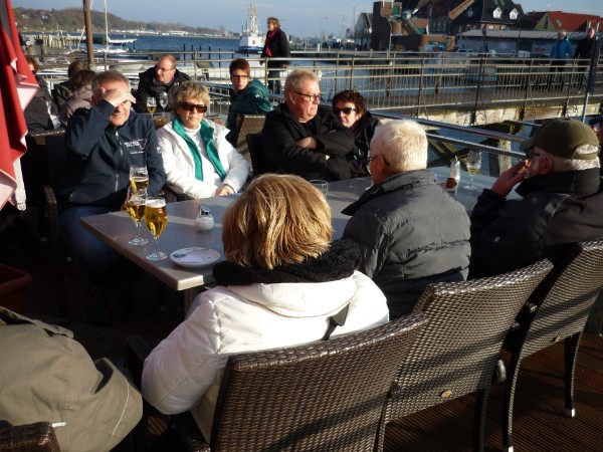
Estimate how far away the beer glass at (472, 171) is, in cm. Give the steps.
Edges: (475, 150), (471, 190)
Physical size ≈ 23.9 cm
Size in the image = sqrt((475 - 471)^2 + (190 - 150)^2) = 40 px
Focal length ≈ 560 px
Depth = focal length * physical size / size in the image = 560 * 23.9 / 40 = 334.6 cm
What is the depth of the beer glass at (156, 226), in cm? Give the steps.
Edges: (155, 198), (155, 261)
Physical size ≈ 24.5 cm
Size in the image = 261 - 198 = 63 px
Depth = focal length * physical size / size in the image = 560 * 24.5 / 63 = 217.8 cm
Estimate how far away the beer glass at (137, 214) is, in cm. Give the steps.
Edges: (134, 190), (137, 246)
Physical size ≈ 22.4 cm
Size in the image = sqrt((137 - 134)^2 + (246 - 190)^2) = 56 px
Depth = focal length * physical size / size in the image = 560 * 22.4 / 56 = 224.0 cm
